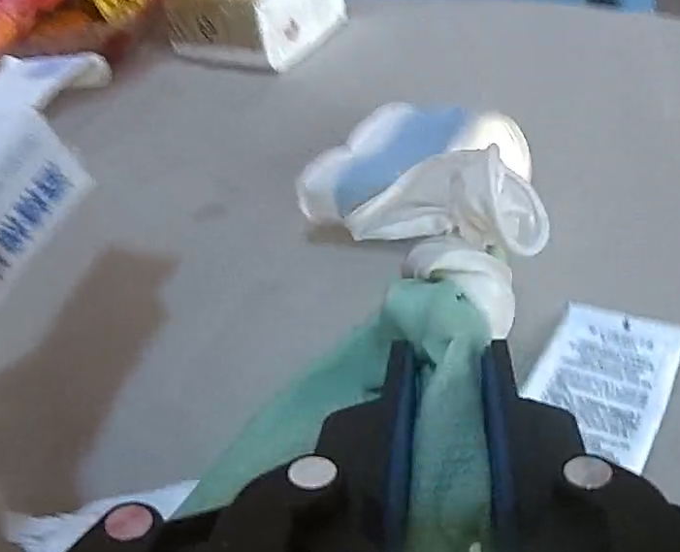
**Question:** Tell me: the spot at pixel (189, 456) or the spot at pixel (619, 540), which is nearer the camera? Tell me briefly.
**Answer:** Closer: the spot at pixel (619, 540)

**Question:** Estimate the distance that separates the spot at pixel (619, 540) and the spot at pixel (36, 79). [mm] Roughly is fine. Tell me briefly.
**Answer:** That's roughly 196 mm.

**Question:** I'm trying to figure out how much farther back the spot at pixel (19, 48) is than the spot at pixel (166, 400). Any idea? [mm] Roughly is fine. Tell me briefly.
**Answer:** Close to 169 mm.

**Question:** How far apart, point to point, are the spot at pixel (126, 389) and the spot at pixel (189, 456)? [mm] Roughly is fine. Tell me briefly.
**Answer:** 47 mm or so.

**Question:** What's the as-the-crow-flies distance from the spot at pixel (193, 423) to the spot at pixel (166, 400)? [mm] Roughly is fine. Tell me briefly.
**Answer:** About 18 mm.

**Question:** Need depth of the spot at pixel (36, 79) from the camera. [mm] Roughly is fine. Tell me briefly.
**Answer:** I'd estimate 169 mm.

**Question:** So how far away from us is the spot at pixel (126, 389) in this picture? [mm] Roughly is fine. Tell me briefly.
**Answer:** Depth: 232 mm.

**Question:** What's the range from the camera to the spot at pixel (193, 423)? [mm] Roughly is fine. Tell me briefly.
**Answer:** Approximately 214 mm.

